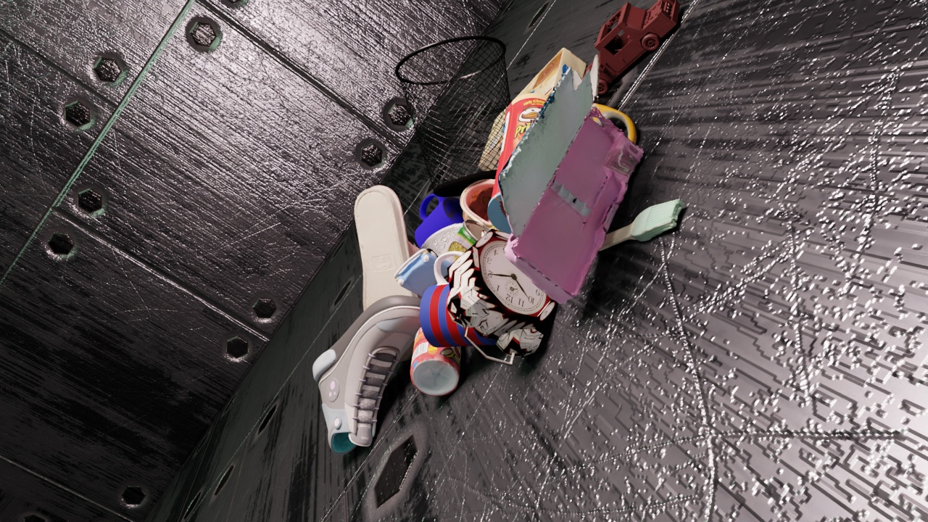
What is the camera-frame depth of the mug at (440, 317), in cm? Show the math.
Opposite edges: (432, 285), (483, 345)
True size across the line of sight ≈ 9.3 cm
Apparent size = sqrt((483 - 432)^2 + (345 - 285)^2) = 79 px
Focal length ≈ 670 px
Distance = focal length * true size / apparent size = 670 * 9.3 / 79 = 78.9 cm
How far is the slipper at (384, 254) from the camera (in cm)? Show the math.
Opposite edges: (379, 184), (390, 296)
True size across the line of sight ≈ 17.4 cm
Apparent size = sqrt((390 - 379)^2 + (296 - 184)^2) = 113 px
Distance = focal length * true size / apparent size = 670 * 17.4 / 113 = 103.2 cm
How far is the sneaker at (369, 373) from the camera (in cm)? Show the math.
Opposite edges: (400, 295), (335, 452)
True size across the line of sight ≈ 24.3 cm
Apparent size = sqrt((400 - 335)^2 + (452 - 295)^2) = 170 px
Distance = focal length * true size / apparent size = 670 * 24.3 / 170 = 95.8 cm
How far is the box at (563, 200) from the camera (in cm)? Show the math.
Opposite edges: (594, 76), (506, 254)
True size across the line of sight ≈ 20.0 cm
Apparent size = sqrt((594 - 506)^2 + (254 - 76)^2) = 199 px
Distance = focal length * true size / apparent size = 670 * 20.0 / 199 = 67.3 cm
